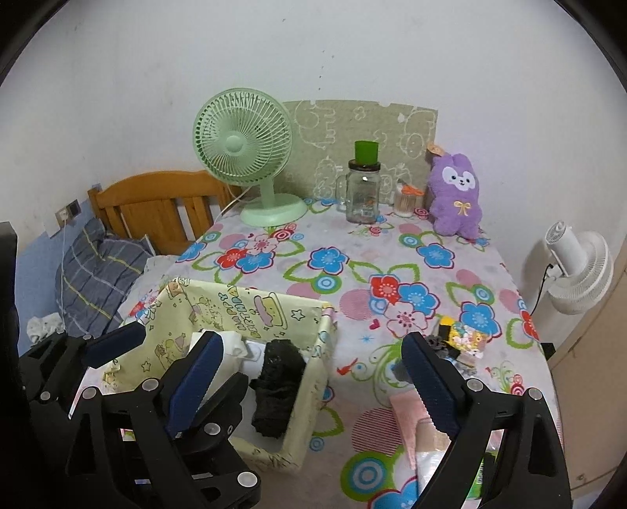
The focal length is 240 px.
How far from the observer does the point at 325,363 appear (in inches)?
7.89

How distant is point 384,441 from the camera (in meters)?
0.194

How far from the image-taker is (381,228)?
1.732 ft

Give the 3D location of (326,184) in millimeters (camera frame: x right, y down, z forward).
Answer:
(42, -236, 652)

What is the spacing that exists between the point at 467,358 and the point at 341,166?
0.549 meters

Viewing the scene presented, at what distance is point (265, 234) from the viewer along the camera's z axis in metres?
0.529

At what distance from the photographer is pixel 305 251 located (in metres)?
0.468

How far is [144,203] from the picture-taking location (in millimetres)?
789

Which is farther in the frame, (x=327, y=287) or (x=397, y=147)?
(x=397, y=147)

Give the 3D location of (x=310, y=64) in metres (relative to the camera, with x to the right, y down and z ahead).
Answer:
(-0.002, -0.514, 0.446)

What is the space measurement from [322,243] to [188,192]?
0.538 meters

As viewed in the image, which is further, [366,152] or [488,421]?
[366,152]

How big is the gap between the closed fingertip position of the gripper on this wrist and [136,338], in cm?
13.0

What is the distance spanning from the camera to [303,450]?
6.01 inches

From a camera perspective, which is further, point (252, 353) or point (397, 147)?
point (397, 147)

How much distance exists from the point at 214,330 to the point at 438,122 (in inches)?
26.01

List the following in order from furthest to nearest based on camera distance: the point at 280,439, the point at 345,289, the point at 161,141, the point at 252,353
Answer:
the point at 161,141 > the point at 345,289 > the point at 252,353 > the point at 280,439

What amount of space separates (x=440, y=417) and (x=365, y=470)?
173mm

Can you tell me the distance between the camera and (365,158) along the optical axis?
0.463 m

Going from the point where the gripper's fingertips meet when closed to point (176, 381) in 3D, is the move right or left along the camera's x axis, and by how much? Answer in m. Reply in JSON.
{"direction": "left", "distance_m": 0.052}

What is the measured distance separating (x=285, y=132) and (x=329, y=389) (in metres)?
0.429

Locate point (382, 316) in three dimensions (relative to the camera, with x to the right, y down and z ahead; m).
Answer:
(0.101, 0.069, 0.331)

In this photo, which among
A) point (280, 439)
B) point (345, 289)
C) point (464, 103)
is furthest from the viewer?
point (464, 103)

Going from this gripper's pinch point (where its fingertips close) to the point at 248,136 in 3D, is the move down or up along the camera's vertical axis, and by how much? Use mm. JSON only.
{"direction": "up", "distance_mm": 282}

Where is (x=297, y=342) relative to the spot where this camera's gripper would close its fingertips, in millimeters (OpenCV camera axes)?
(-17, 46, 131)

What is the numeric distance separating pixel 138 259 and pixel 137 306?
0.573 metres

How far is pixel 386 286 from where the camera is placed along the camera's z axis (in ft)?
1.241
